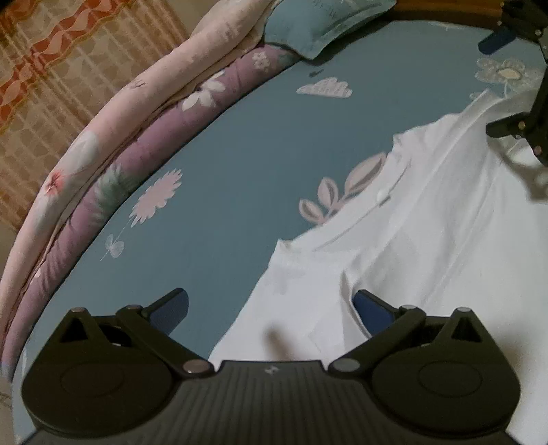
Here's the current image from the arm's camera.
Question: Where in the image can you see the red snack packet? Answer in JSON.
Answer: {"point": null}

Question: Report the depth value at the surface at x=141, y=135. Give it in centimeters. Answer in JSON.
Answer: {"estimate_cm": 54.2}

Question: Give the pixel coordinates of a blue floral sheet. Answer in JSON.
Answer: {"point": [240, 164]}

